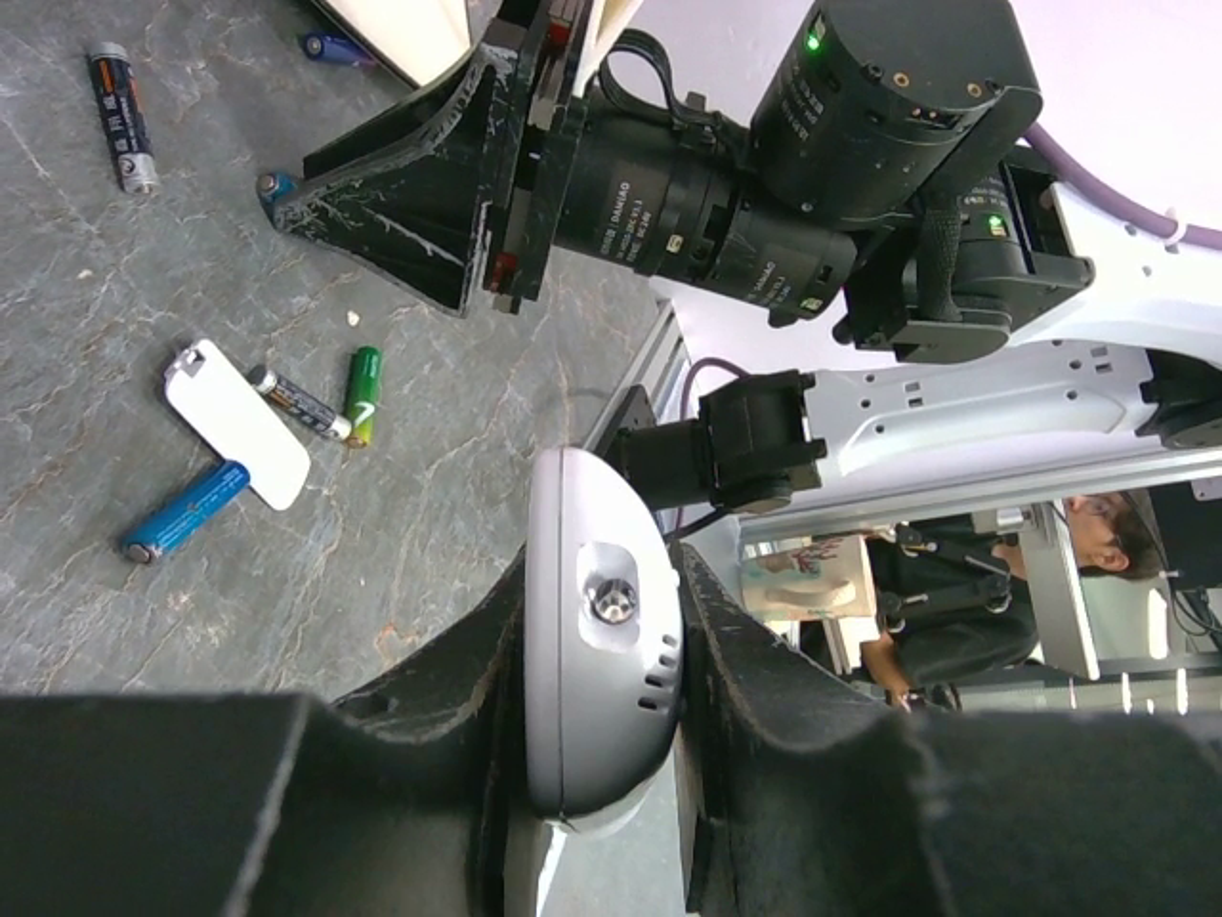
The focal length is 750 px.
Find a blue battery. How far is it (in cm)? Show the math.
Location: (205, 497)
Opposite edges: (130, 557), (246, 469)
Size in the image = sqrt((246 - 130)**2 + (557 - 469)**2) = 146 px
Real size ~ 4.2 cm
Depth = focal length * real size / size in the image = 750 * 4.2 / 146 = 21.6 cm
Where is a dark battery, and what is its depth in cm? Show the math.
Location: (111, 77)
Opposite edges: (103, 43), (140, 191)
Size in the image = sqrt((140 - 103)**2 + (191 - 43)**2) = 153 px
Real size ~ 4.3 cm
Depth = focal length * real size / size in the image = 750 * 4.3 / 153 = 21.1 cm
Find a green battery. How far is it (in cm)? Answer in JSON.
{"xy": [367, 362], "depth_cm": 30.4}
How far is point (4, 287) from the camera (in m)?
0.19
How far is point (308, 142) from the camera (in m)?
0.31
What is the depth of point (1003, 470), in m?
0.85
